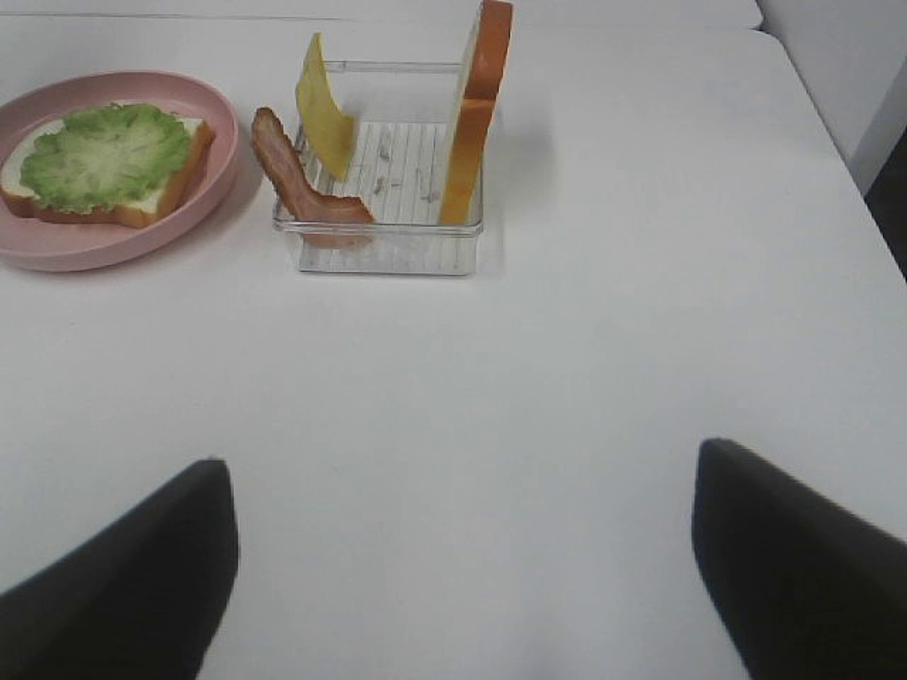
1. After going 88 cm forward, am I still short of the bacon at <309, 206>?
no
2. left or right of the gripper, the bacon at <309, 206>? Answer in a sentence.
In the photo, the bacon at <309, 206> is found to the left of the gripper.
